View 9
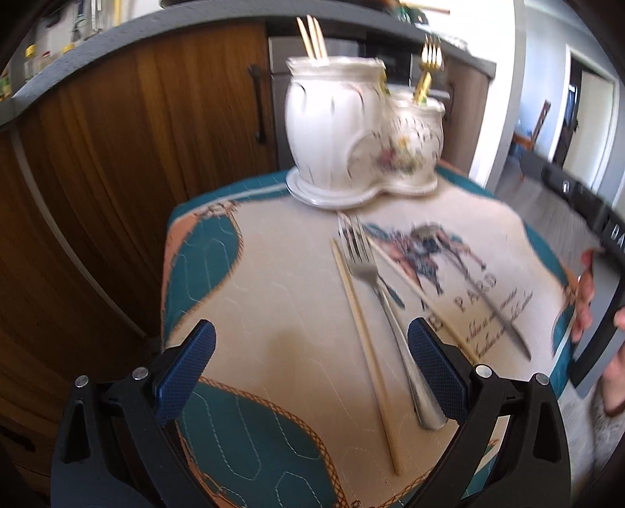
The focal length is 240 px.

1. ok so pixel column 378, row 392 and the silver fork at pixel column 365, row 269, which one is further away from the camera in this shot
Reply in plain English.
It would be the silver fork at pixel column 365, row 269.
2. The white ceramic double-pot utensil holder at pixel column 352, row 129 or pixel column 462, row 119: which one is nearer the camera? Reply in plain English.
The white ceramic double-pot utensil holder at pixel column 352, row 129 is closer to the camera.
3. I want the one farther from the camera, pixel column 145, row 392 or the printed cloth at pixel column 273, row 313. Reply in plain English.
My answer is the printed cloth at pixel column 273, row 313.
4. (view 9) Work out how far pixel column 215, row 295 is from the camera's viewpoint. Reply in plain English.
Pixel column 215, row 295 sits about 0.174m away.
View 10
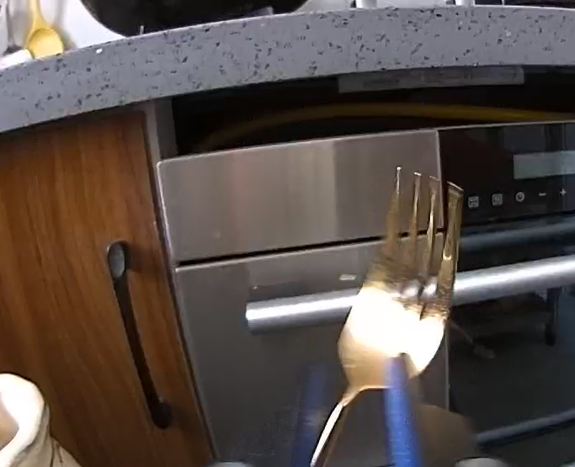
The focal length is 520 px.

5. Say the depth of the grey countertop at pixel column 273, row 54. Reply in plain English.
The camera is 0.310m from the grey countertop at pixel column 273, row 54.
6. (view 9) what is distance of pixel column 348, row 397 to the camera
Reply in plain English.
Close to 0.124m.
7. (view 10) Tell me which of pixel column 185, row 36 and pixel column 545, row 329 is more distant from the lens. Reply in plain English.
Pixel column 545, row 329 is deeper.
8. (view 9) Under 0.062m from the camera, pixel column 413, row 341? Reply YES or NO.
NO
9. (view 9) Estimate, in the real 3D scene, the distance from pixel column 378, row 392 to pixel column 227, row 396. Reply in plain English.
It comes to 0.092m.
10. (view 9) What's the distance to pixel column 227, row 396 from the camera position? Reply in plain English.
I'd say 0.122m.
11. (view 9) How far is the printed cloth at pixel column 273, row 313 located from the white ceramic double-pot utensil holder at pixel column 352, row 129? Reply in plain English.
Somewhere around 0.153m.
